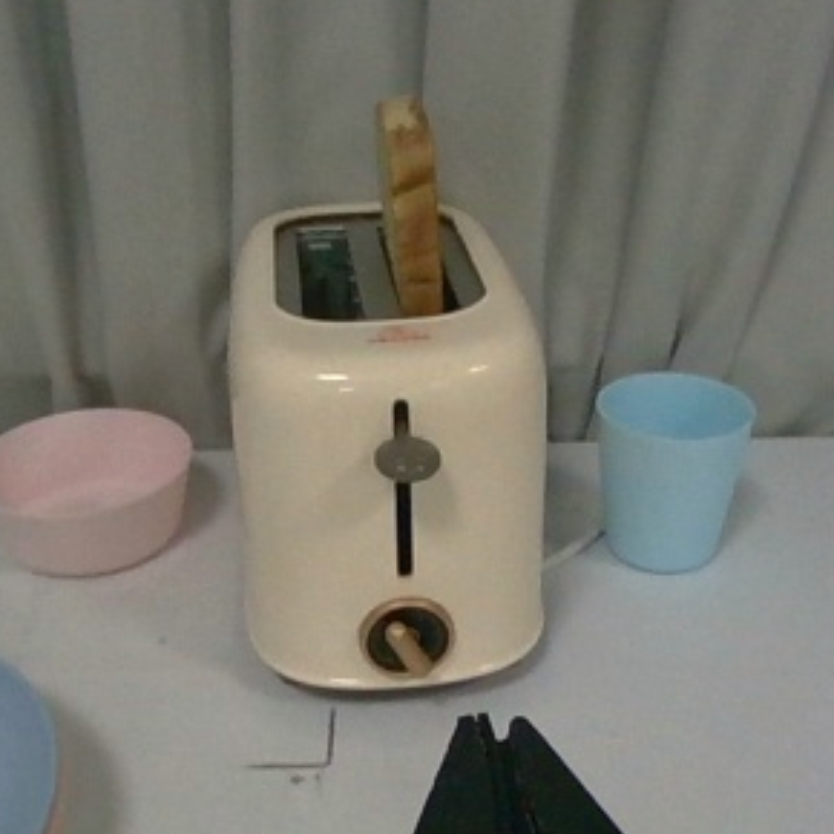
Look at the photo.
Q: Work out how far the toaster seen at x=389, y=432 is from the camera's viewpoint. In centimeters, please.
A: around 43.4 centimeters
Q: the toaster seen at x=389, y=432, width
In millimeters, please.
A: around 126 millimeters
